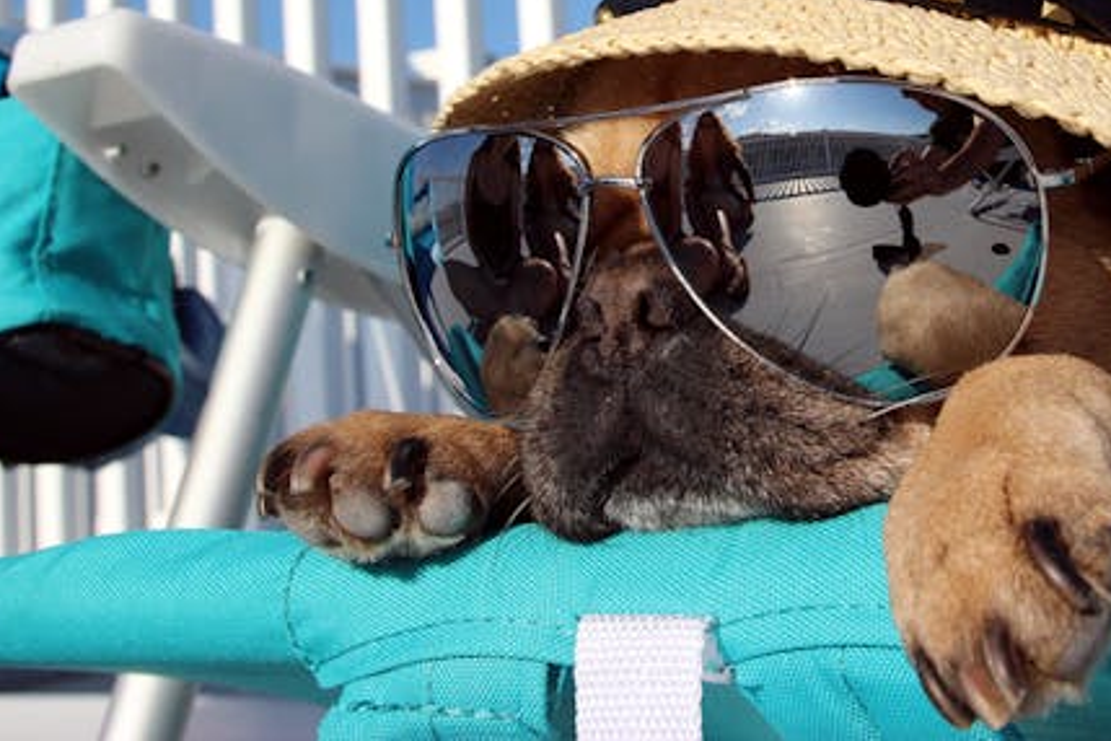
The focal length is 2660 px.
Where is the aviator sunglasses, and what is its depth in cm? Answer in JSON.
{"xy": [741, 226], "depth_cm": 54.9}
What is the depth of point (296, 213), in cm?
70.8
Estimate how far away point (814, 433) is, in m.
0.543
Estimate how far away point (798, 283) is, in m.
0.544
